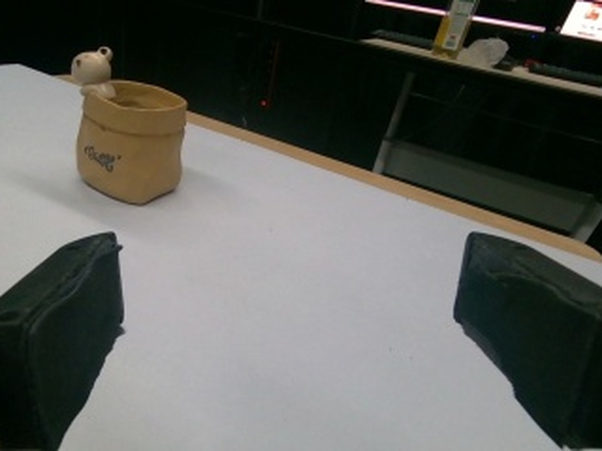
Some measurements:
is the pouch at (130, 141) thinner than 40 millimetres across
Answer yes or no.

no

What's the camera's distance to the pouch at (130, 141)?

around 293 millimetres

